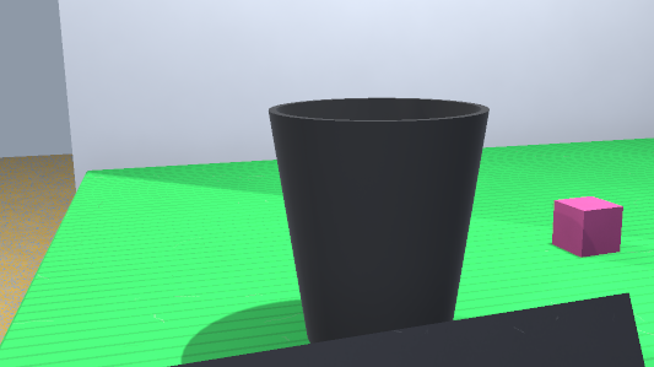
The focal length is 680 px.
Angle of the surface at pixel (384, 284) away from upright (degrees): 8
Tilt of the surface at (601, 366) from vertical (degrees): 24
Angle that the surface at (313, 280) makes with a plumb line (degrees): 8
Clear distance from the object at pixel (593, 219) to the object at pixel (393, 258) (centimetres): 11.4
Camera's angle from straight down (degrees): 78
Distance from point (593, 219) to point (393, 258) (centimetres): 17.8
